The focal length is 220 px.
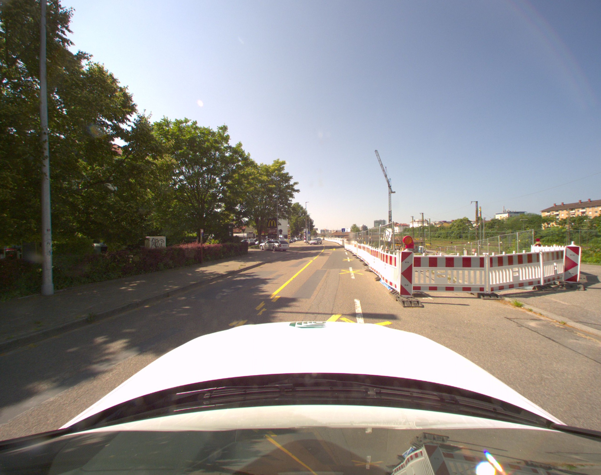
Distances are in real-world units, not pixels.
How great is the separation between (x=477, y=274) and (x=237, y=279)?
9.34 meters

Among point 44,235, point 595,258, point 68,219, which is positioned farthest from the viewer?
point 595,258

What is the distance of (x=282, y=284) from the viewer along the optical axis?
7639mm

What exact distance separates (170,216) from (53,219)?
13660 mm

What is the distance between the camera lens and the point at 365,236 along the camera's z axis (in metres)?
15.3

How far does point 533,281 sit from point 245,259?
50.2 feet

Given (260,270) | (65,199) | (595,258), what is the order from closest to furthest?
1. (65,199)
2. (260,270)
3. (595,258)

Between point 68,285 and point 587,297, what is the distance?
13.8 metres

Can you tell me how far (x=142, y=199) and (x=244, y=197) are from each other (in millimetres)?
16799

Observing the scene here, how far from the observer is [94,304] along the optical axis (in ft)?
17.6

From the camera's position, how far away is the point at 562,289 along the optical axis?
614cm

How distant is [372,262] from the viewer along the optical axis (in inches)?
369

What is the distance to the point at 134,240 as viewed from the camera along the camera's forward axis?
9.81m

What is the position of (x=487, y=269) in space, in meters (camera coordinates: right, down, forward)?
(7.93, 1.45, 9.77)

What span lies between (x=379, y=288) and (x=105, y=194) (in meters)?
11.5

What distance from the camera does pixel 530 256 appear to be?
20.3 feet

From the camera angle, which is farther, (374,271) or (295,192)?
(295,192)

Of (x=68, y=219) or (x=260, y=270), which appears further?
(x=260, y=270)

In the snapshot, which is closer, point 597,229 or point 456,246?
point 597,229

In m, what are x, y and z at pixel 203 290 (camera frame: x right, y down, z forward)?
(-3.27, 1.71, 7.24)

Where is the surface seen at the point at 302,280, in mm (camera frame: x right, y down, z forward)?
(-98, 1600, 8157)

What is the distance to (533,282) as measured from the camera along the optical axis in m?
6.19

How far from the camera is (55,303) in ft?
17.6
